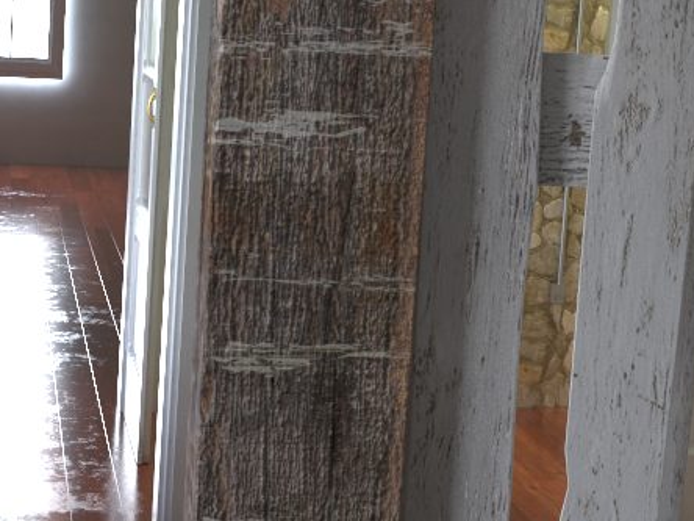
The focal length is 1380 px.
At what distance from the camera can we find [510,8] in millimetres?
1203

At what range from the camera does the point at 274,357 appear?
1.17 meters

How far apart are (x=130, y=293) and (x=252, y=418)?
3.45m

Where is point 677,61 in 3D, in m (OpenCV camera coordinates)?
(0.29, -0.18, 1.25)

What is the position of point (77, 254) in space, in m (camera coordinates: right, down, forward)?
(-1.43, -0.03, 7.29)

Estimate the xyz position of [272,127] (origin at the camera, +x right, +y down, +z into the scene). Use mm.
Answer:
(-61, -109, 1133)

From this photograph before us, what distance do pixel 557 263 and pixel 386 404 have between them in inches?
156

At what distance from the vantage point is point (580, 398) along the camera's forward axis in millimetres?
1295

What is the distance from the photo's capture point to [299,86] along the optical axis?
1.13 meters

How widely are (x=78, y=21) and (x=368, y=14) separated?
32.1 feet

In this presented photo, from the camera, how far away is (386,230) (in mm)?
1174

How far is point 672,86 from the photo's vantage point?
49.5 inches

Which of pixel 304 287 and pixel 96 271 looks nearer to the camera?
pixel 304 287

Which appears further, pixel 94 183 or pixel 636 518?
pixel 94 183

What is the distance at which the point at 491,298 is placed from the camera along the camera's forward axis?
1252 millimetres

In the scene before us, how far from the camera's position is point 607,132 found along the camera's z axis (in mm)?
1251

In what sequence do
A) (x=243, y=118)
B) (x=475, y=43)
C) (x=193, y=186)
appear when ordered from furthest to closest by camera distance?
(x=193, y=186) > (x=475, y=43) > (x=243, y=118)

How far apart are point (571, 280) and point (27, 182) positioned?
555 centimetres

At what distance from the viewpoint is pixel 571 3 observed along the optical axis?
4922 mm

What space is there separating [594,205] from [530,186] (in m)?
0.06

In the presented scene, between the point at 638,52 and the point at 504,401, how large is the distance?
0.33 metres

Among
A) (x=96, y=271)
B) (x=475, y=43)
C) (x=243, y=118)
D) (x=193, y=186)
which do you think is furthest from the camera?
(x=96, y=271)
